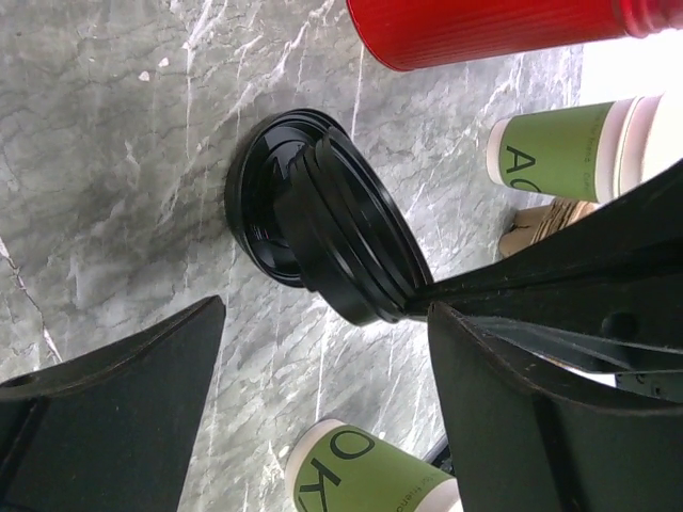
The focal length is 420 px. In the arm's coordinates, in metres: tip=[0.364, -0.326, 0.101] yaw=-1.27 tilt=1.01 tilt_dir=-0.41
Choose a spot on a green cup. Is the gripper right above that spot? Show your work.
Green cup: at (343, 469)
Where the gripper would land: (207, 271)
Gap right in the picture ≈ 0.059 m
Gap up in the picture ≈ -0.122 m
Picture right, in the arm's axes = (cos(yaw), sin(yaw)) = (cos(-1.27), sin(-1.27)) = (0.296, -0.955)
Picture up, in the arm's axes = (-sin(yaw), cos(yaw)) = (0.955, 0.296)
Move = gap right × picture right + gap up × picture up = 0.059 × (0.296, -0.955) + (-0.122) × (0.955, 0.296) = (-0.099, -0.092) m
New position = tip + move = (0.364, -0.326) + (-0.099, -0.092) = (0.265, -0.418) m
Length of the move = √((-0.099)² + (-0.092)²) = 0.135 m
Lined up (within 0.02 m)? 0.135 ≥ 0.02, so no
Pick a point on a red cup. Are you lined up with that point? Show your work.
Red cup: at (409, 34)
Where the gripper would land: (207, 271)
Gap right in the picture ≈ 0.106 m
Gap up in the picture ≈ 0.126 m
Picture right, in the arm's axes = (cos(yaw), sin(yaw)) = (cos(-1.27), sin(-1.27)) = (0.296, -0.955)
Picture up, in the arm's axes = (-sin(yaw), cos(yaw)) = (0.955, 0.296)
Move = gap right × picture right + gap up × picture up = 0.106 × (0.296, -0.955) + 0.126 × (0.955, 0.296) = (0.152, -0.064) m
New position = tip + move = (0.364, -0.326) + (0.152, -0.064) = (0.516, -0.390) m
Length of the move = √(0.152² + (-0.064)²) = 0.165 m
Lined up (within 0.02 m)? 0.165 ≥ 0.02, so no
